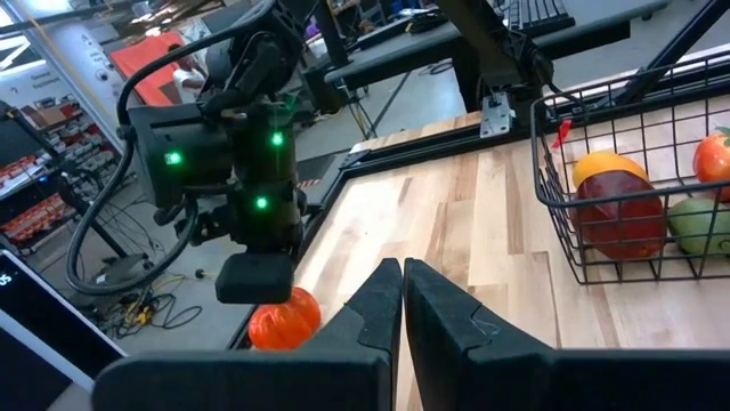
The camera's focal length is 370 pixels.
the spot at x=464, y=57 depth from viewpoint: 0.91 m
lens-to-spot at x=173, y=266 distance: 2.88 m
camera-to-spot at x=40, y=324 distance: 1.27 m
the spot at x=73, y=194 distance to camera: 2.58 m
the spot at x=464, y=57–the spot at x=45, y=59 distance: 6.17 m
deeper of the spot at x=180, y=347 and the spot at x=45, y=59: the spot at x=45, y=59
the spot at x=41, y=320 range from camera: 1.27 m
